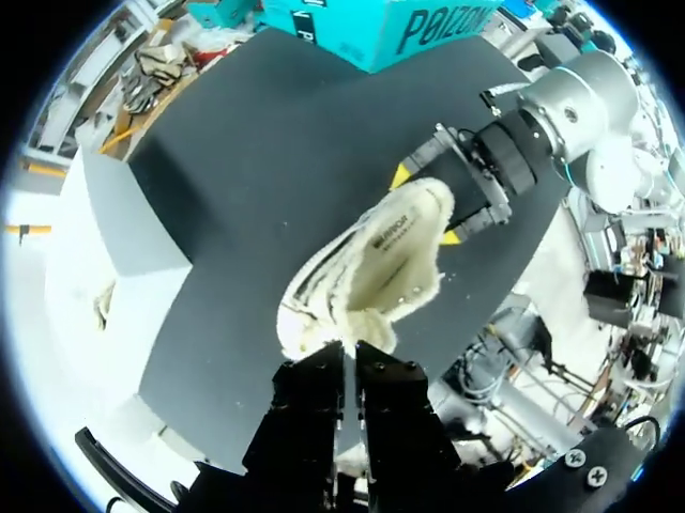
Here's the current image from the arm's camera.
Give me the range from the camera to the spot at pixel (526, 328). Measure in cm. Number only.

79.5

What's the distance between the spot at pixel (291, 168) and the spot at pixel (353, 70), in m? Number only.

0.201

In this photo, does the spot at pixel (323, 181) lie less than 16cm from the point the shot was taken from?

no

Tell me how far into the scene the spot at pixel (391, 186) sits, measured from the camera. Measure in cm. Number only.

27.9

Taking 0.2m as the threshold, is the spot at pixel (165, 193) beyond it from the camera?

yes

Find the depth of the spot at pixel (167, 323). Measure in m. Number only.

0.258

